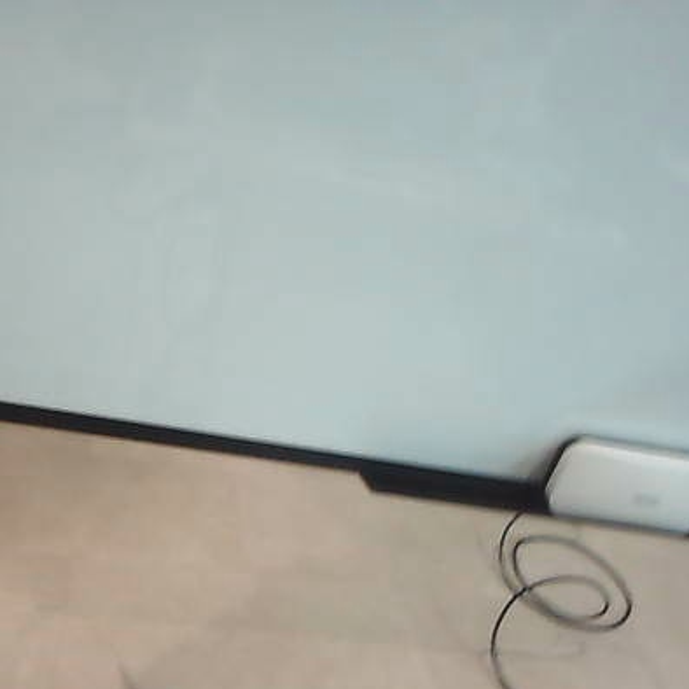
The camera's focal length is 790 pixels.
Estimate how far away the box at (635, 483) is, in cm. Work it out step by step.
True span ~ 6.2 cm
Endpoints: (630, 526), (641, 446)
Apparent span = sqrt((641 - 630)**2 + (526 - 446)**2) = 81 px
Depth = focal length * true span / apparent span = 790 * 6.2 / 81 = 60.5 cm
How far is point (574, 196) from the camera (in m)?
0.485
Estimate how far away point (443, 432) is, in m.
0.577
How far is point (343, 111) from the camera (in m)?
0.447
